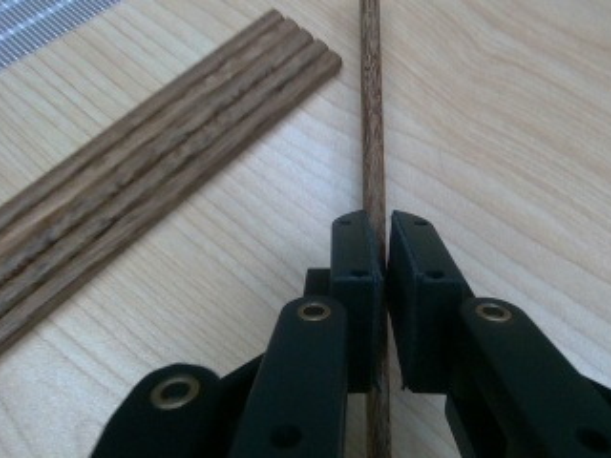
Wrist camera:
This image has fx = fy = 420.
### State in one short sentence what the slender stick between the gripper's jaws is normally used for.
It looks like a chopstick, which is normally used in a pair to pick up food.

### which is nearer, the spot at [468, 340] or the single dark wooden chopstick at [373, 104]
The spot at [468, 340] is in front.

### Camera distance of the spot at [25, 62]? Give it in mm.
Looks like 150 mm.

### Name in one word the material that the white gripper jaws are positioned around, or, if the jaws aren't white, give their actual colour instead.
Black

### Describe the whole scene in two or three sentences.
A black two-jawed gripper reaches in from the bottom of the view, with a thin brown wooden stick running between its jaws. To the left, more brown sticks lie side by side on a pale wood-grain surface. A bluish-grey striped or ridged item is partly visible in the top left corner.

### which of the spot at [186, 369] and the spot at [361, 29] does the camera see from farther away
The spot at [361, 29] is more distant.

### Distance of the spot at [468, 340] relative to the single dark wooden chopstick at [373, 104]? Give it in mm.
Roughly 88 mm in a straight line.

